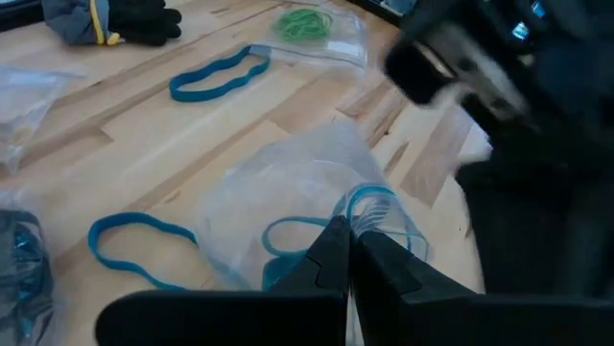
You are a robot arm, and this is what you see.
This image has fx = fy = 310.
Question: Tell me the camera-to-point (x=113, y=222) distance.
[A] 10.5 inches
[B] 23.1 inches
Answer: [A] 10.5 inches

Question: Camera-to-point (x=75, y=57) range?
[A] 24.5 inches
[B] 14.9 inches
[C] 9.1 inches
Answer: [B] 14.9 inches

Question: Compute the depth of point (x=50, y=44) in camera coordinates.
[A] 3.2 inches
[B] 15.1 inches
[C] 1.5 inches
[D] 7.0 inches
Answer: [B] 15.1 inches

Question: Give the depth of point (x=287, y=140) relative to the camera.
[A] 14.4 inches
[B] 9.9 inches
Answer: [A] 14.4 inches

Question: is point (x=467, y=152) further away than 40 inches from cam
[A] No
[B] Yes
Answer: [A] No

